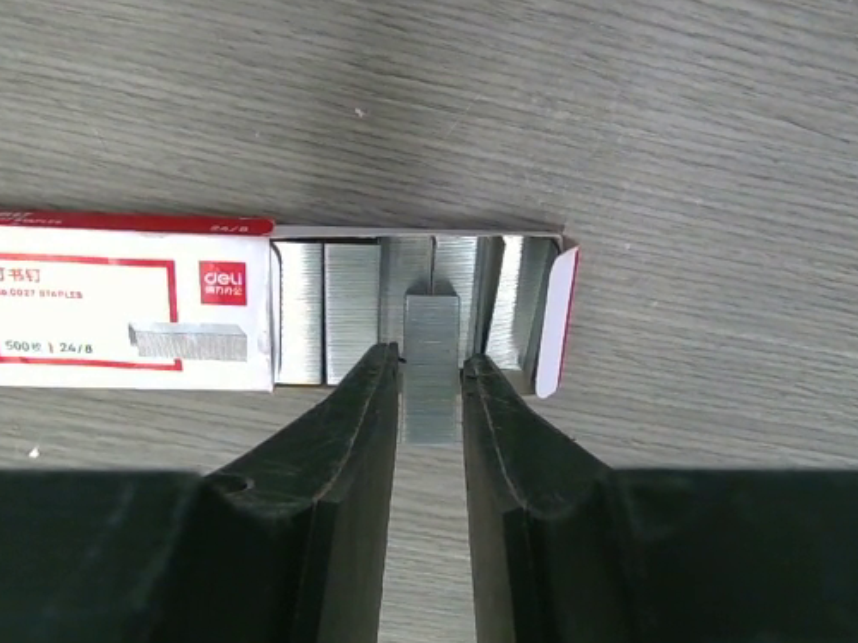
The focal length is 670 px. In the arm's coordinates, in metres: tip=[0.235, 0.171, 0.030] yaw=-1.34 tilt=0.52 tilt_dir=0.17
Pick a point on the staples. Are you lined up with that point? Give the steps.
Staples: at (431, 345)
Spot straight below the gripper: (426, 350)
Offset right in the image: about 0.001 m
Offset up in the image: about 0.001 m
Image right, in the arm's axes = (cos(yaw), sin(yaw)) = (cos(-1.34), sin(-1.34)) = (0.229, -0.973)
Image up, in the arm's axes = (-sin(yaw), cos(yaw)) = (0.973, 0.229)
Move = offset right * image right + offset up * image up = 0.001 * (0.229, -0.973) + 0.001 * (0.973, 0.229) = (0.001, -0.001) m
Goal = tip + move = (0.235, 0.171) + (0.001, -0.001) = (0.236, 0.170) m
Distance to move = sqrt(0.001^2 + (-0.001)^2) = 0.001 m
Lined up (within 0.02 m)? 0.001 < 0.02, so yes
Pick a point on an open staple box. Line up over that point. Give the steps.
Open staple box: at (112, 300)
Spot straight below the gripper: (426, 350)
Offset right in the image: about -0.069 m
Offset up in the image: about 0.014 m
Image right, in the arm's axes = (cos(yaw), sin(yaw)) = (cos(-1.34), sin(-1.34)) = (0.229, -0.973)
Image up, in the arm's axes = (-sin(yaw), cos(yaw)) = (0.973, 0.229)
Move = offset right * image right + offset up * image up = -0.069 * (0.229, -0.973) + 0.014 * (0.973, 0.229) = (-0.002, 0.070) m
Goal = tip + move = (0.235, 0.171) + (-0.002, 0.070) = (0.233, 0.241) m
Distance to move = sqrt((-0.002)^2 + 0.070^2) = 0.070 m
Lined up before moving (within 0.02 m)? 0.070 >= 0.02, so no
